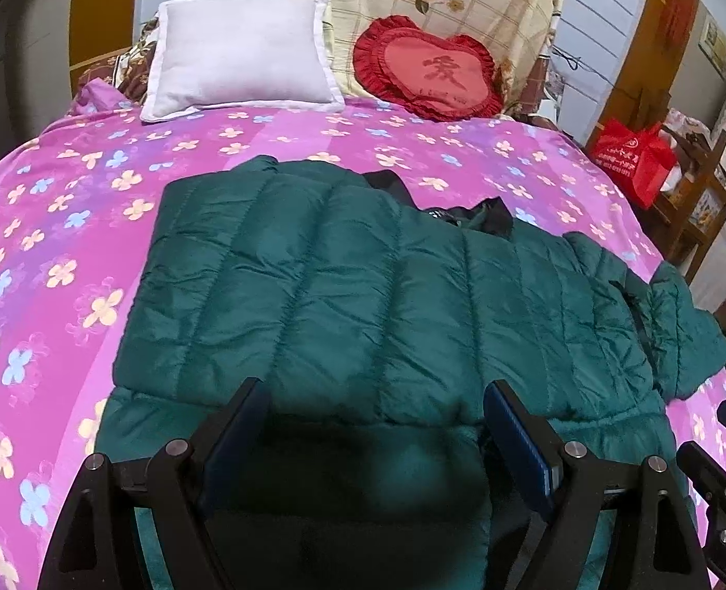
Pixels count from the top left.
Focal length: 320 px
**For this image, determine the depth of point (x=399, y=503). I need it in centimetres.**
12.8

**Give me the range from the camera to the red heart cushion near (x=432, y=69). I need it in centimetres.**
71.7

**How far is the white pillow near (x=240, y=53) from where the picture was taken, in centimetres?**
47.6

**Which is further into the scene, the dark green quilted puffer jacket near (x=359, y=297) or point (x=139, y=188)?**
point (x=139, y=188)

